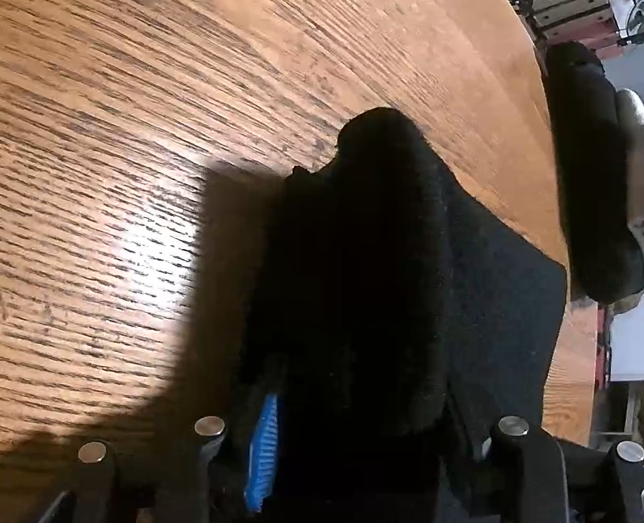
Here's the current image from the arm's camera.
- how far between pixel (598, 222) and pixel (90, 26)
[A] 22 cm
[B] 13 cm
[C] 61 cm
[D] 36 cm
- C
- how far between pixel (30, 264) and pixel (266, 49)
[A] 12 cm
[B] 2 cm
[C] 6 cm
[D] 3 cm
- A
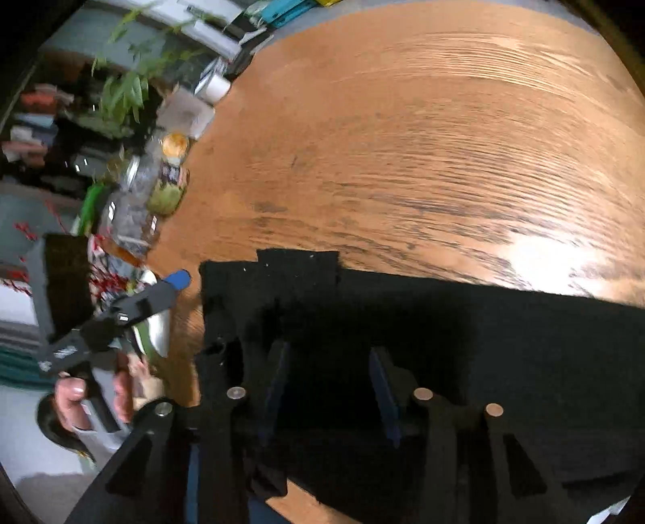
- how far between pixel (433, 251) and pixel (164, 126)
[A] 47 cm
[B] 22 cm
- A
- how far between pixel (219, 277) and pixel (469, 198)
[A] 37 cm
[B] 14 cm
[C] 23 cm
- C
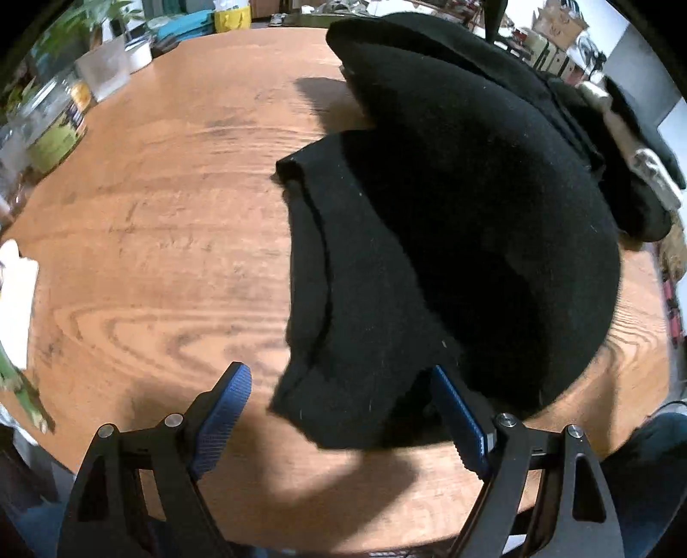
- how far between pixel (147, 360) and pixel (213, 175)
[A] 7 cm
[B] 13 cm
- B
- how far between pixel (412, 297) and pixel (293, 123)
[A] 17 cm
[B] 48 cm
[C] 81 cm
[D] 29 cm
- A
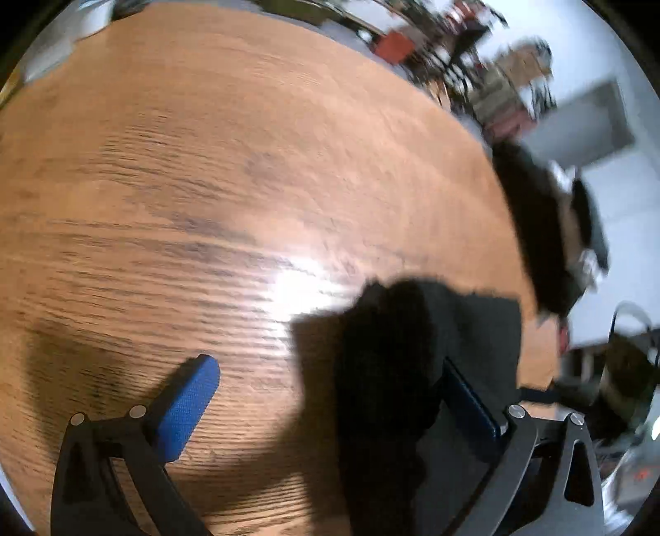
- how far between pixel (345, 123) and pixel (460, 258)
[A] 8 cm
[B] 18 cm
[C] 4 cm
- B
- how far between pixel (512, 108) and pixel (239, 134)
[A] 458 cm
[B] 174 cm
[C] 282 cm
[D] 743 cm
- C
